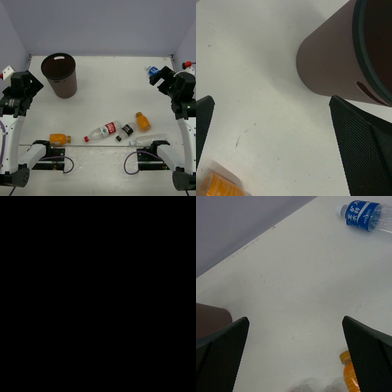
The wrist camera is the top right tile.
Whether the orange bottle at 216,186 is to the gripper's right.
Options: No | Yes
No
Checking: how far is the orange bottle at 216,186 from my camera right now?
Options: 138.1 centimeters | 68.8 centimeters | 34.3 centimeters
34.3 centimeters
